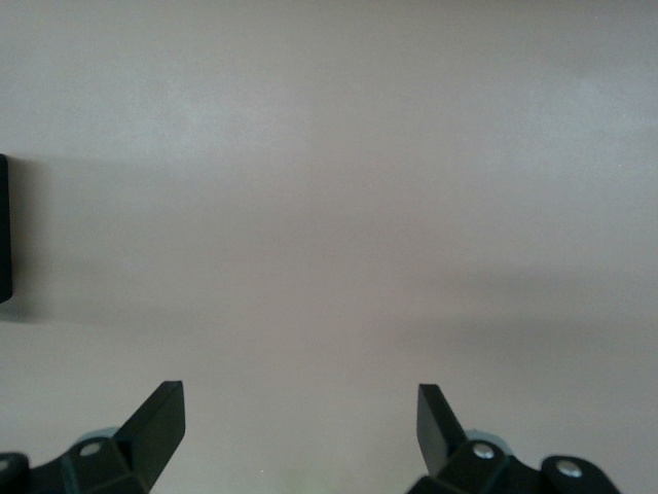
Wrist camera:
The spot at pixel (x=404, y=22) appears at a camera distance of 51.9 cm.
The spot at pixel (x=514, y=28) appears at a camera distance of 51.4 cm.
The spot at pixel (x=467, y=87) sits 53.0 cm from the camera.
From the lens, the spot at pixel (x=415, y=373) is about 60.9 cm away.
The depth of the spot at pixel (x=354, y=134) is 54.9 cm.
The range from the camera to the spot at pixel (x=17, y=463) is 13.3 cm.
